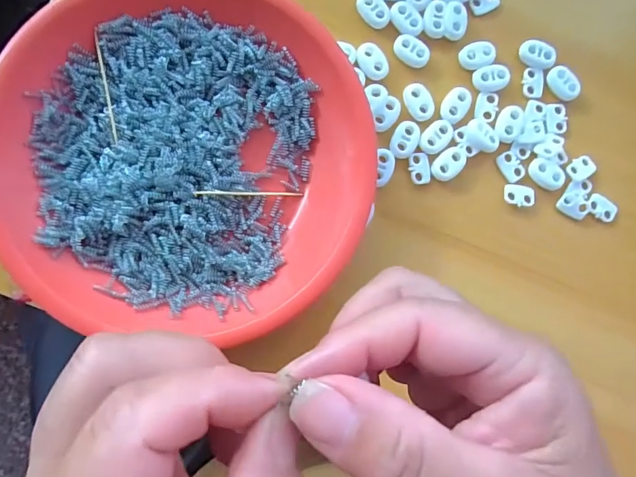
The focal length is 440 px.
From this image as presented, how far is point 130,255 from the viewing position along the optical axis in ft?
0.75

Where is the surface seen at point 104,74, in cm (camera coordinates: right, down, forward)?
(-11.3, -8.7, 23.1)

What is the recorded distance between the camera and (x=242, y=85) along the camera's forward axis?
9.55 inches

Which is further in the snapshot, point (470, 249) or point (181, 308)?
point (470, 249)

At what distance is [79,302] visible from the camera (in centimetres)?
21.2

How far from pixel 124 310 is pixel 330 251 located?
0.11 metres

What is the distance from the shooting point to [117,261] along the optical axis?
0.748ft

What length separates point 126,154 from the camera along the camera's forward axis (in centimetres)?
22.9

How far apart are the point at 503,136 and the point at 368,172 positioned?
3.63 inches

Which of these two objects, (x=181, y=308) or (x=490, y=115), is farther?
(x=490, y=115)

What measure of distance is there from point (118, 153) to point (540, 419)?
0.22 metres

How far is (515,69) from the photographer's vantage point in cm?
26.8

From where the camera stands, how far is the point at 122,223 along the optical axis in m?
0.23

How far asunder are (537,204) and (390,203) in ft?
0.30

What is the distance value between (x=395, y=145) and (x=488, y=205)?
2.60 inches

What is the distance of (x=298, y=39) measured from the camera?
23.8 centimetres

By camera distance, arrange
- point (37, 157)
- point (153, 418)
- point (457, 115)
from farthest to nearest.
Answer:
1. point (457, 115)
2. point (37, 157)
3. point (153, 418)

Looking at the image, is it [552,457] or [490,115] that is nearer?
[552,457]

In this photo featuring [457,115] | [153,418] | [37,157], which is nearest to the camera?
[153,418]

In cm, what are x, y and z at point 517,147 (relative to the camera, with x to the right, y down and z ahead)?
(12.0, -5.5, 26.2)

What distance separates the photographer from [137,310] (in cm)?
21.9

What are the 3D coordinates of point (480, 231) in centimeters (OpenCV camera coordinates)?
(9.6, -0.4, 25.9)

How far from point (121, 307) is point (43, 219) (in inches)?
2.37
